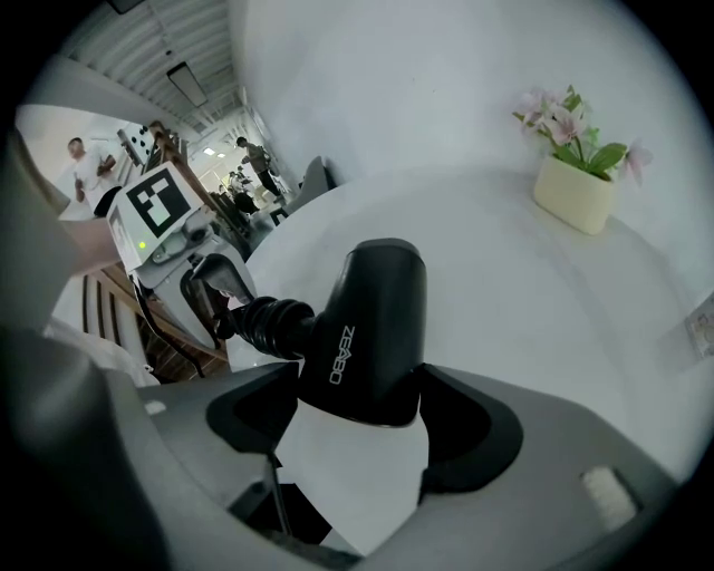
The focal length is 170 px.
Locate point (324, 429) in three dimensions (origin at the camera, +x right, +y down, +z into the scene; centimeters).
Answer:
(-2.8, 11.8, 10.5)

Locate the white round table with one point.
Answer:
(537,312)

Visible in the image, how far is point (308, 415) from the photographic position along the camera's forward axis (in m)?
0.116

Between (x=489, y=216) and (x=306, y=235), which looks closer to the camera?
(x=489, y=216)

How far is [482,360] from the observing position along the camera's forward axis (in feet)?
0.353

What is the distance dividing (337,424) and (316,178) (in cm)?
110.1

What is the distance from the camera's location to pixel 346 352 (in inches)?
3.53

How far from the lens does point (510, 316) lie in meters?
0.118

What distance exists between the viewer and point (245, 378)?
67mm

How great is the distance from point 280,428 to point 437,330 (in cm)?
13.9

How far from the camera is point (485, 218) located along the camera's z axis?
19.7 cm

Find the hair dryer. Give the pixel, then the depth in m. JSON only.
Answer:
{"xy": [368, 322], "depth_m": 0.096}

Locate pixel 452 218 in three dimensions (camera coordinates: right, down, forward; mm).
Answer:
(135, -92, 218)

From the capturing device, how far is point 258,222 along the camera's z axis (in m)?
2.689

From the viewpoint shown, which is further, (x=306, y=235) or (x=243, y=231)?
(x=243, y=231)

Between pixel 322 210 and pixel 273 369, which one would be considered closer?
pixel 273 369

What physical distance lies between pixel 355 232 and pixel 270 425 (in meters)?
0.257

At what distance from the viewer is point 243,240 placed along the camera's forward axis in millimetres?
2155

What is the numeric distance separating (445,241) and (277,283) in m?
0.251
